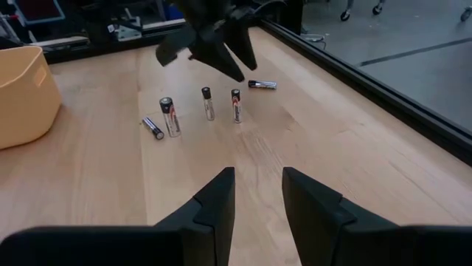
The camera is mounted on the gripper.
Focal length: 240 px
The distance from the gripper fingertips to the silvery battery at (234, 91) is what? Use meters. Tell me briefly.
0.179 m away.
